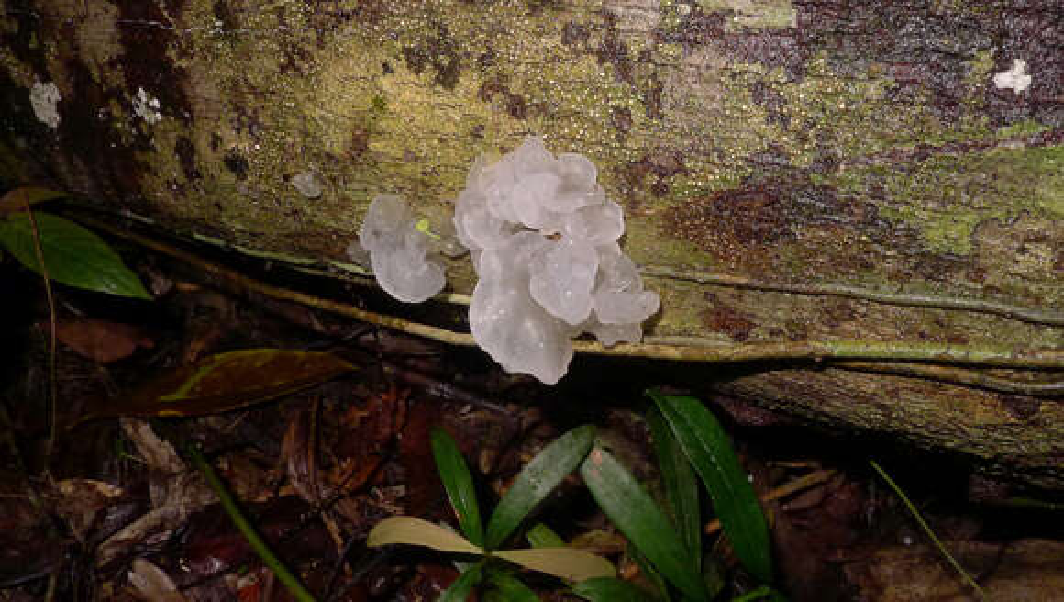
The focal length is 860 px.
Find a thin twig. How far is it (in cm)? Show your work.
Position in the image: (52, 333)
Endpoints: (22, 189), (44, 468)
Apparent size = √((44 − 22)² + (468 − 189)²) = 280 px
Physical size ≈ 10.5 cm
Depth = focal length × physical size ÷ apparent size = 860 × 10.5 ÷ 280 = 32.2 cm
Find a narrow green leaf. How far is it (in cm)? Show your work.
Position in the image: (224, 382)
Endpoints: (81, 419), (345, 360)
Apparent size = √((345 − 81)² + (419 − 360)²) = 271 px
Physical size ≈ 9.0 cm
Depth = focal length × physical size ÷ apparent size = 860 × 9.0 ÷ 271 = 28.6 cm
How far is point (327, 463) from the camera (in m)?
0.32
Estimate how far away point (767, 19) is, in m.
0.18
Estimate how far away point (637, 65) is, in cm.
19.0
